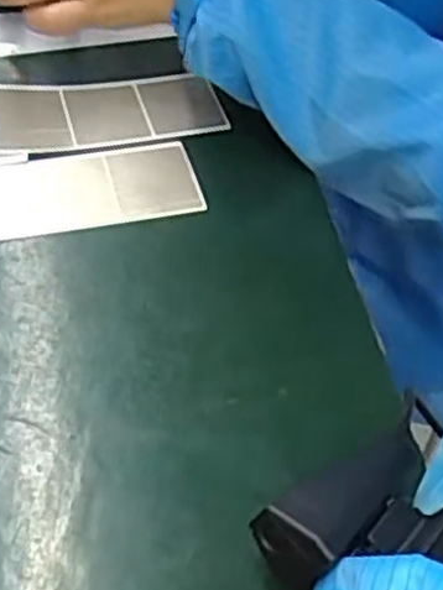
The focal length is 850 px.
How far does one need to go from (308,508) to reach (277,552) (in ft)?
0.063

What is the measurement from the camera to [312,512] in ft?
1.016

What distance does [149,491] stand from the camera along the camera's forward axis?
1.176 feet

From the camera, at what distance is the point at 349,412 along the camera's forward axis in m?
0.385

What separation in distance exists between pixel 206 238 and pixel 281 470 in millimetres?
136

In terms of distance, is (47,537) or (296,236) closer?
(47,537)

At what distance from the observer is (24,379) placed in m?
0.385

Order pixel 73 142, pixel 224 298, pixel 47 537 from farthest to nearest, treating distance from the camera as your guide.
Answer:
pixel 73 142 → pixel 224 298 → pixel 47 537

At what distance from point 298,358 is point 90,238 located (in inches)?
4.93

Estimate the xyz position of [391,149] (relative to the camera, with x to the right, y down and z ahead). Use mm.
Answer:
(90, -77, 451)

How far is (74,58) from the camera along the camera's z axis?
1.714 ft

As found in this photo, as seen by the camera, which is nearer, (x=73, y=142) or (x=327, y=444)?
(x=327, y=444)

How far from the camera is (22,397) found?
1.246 ft

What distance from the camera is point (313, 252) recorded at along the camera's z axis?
1.471ft

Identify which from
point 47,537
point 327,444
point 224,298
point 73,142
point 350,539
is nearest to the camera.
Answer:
point 350,539

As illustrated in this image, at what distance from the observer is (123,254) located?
1.432ft

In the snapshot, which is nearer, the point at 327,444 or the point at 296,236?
the point at 327,444

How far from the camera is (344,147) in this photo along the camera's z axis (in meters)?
0.464

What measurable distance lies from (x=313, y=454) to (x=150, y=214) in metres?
0.159

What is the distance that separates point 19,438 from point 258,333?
4.76 inches

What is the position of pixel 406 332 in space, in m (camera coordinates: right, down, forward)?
(0.142, 0.028, 0.663)

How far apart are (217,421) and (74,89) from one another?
23.6cm

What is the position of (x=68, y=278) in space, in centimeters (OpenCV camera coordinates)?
(-7.6, -0.8, 42.1)
